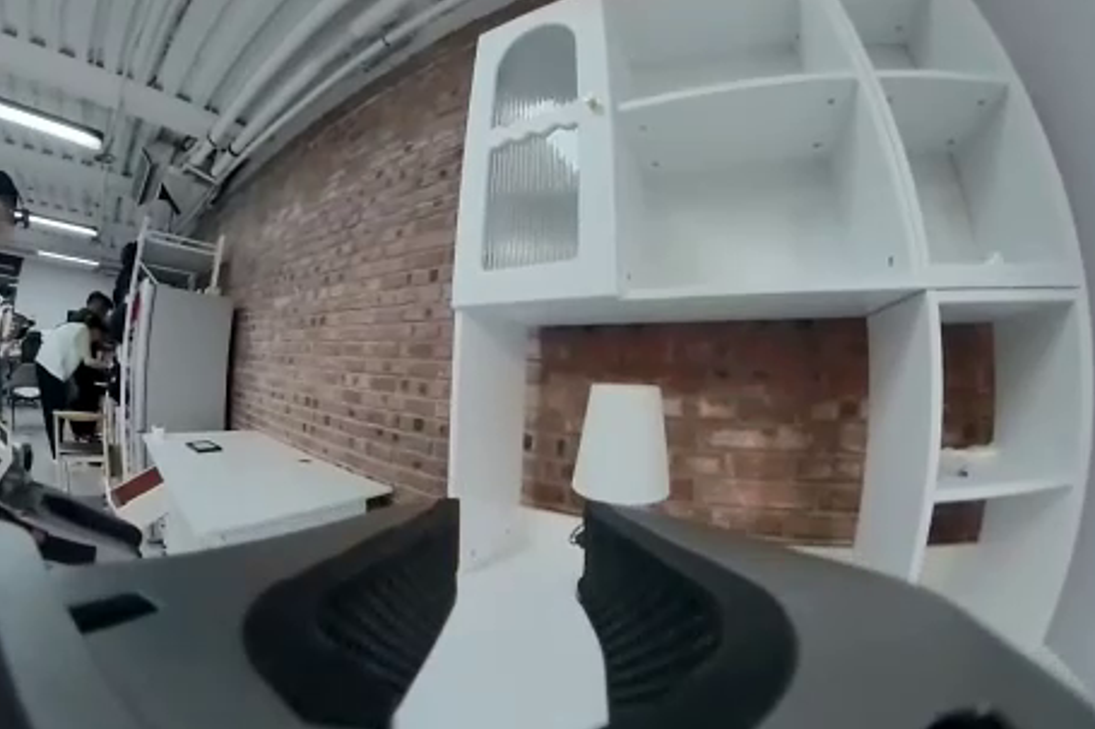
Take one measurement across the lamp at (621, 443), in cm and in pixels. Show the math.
Real span ≈ 13.0 cm
Opposite edges: (581, 443), (665, 443)
Span in the image = 665 − 581 = 84 px
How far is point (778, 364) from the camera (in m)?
0.635
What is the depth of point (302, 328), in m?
1.554
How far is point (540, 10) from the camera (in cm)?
64.2
